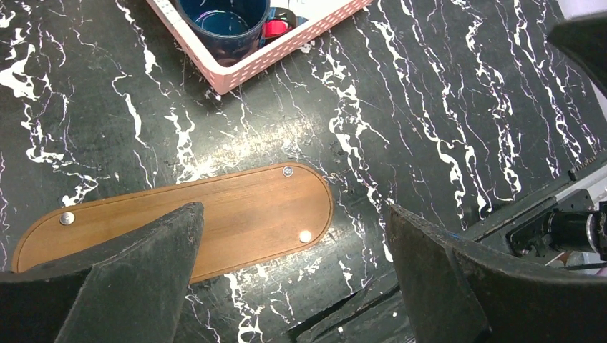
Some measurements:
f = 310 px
The distance of the surface at x=439, y=216 from the surface at x=259, y=315 is about 28 cm.
Given the surface at x=577, y=165 and the surface at x=439, y=216, the farther one from the lens is the surface at x=577, y=165.
Comparing the surface at x=259, y=315 and the surface at x=495, y=121, the smaller distance from the camera belongs to the surface at x=259, y=315.
The image puts the surface at x=483, y=297 at a depth of 7 cm.
The surface at x=237, y=243 lies at roughly 33 cm from the camera.
From the lens, the surface at x=469, y=251 is about 9 cm away.
A string stretched from the surface at x=469, y=251 to the surface at x=237, y=243 would measure 27 cm.
The Euclidean distance from the surface at x=495, y=121 to the surface at x=577, y=165 measures 19 cm.
